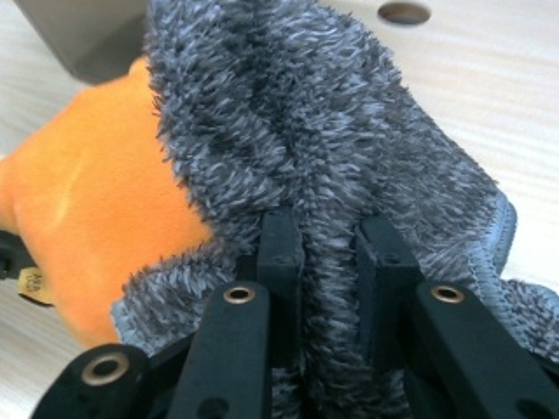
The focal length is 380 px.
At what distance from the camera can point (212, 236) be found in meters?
0.10

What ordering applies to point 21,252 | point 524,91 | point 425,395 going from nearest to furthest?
point 425,395 < point 21,252 < point 524,91

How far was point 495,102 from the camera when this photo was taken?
0.906 feet

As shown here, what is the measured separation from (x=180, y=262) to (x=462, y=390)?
0.224ft

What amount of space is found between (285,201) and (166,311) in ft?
0.13

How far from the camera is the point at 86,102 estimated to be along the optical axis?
14.0 centimetres

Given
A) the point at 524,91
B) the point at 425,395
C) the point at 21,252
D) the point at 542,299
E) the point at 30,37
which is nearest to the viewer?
the point at 425,395

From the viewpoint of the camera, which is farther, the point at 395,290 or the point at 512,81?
the point at 512,81

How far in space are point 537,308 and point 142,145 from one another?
0.380 feet

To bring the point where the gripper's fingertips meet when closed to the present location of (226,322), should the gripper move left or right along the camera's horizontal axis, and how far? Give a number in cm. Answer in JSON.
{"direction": "left", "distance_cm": 2.0}

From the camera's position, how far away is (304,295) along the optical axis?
87 mm

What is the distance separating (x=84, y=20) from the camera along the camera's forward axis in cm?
30.6

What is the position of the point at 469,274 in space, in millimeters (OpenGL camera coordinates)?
(47, -16, -93)

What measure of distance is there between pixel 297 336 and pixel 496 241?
0.07 meters

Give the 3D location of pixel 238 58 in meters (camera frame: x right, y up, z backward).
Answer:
(-0.010, 0.038, -0.096)

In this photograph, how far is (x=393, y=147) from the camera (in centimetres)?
10.5

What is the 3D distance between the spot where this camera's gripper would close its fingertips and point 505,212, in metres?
0.06

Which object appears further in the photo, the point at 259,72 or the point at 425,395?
the point at 259,72

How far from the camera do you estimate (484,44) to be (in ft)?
1.05

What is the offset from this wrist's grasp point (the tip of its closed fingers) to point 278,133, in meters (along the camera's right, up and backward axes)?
(-0.011, 0.027, 0.011)

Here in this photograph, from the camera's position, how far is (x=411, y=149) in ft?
0.37

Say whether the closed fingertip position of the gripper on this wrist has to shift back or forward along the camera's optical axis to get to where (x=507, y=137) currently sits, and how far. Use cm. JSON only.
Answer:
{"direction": "forward", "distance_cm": 14.2}

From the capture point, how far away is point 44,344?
19.1cm

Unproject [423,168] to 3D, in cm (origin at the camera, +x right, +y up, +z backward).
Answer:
(4.3, 1.2, -11.2)

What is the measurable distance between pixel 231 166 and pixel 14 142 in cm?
26.7

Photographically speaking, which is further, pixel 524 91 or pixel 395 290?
pixel 524 91
